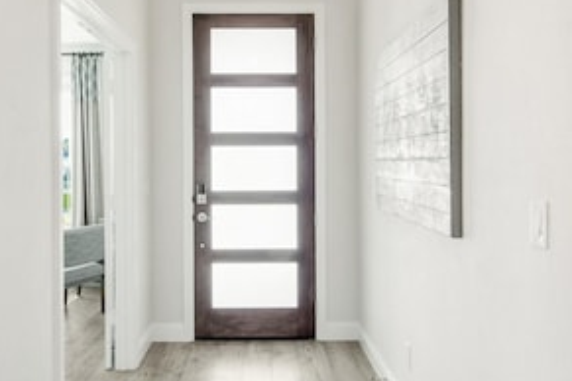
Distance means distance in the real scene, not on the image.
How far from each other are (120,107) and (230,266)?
4.78ft

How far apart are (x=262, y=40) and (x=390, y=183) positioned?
196 cm

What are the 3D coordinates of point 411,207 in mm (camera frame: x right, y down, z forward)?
(564, 74, 3321)

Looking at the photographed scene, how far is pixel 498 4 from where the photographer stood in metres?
2.28

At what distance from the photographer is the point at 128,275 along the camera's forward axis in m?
4.64

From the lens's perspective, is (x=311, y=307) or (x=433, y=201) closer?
(x=433, y=201)

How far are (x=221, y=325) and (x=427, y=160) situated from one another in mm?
2814

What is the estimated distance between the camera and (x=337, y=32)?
17.4 ft

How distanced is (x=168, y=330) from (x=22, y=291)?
2947 millimetres

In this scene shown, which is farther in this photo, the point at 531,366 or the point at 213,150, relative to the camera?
the point at 213,150

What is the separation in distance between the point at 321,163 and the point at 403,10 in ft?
6.03

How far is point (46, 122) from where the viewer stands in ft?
9.02

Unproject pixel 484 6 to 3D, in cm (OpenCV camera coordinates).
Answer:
(65, -60, 241)

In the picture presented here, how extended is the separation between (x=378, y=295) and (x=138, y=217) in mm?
1627

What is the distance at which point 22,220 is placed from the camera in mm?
2442

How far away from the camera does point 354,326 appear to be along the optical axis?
537 centimetres

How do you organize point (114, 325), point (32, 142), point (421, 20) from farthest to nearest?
point (114, 325) > point (421, 20) > point (32, 142)

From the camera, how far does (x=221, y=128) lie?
531cm

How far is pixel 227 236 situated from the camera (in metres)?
5.35

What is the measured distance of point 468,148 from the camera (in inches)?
102

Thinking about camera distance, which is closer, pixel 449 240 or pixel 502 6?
pixel 502 6

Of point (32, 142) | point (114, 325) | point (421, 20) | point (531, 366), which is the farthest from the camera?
point (114, 325)

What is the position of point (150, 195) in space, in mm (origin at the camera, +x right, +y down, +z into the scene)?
(-979, 34, 5217)
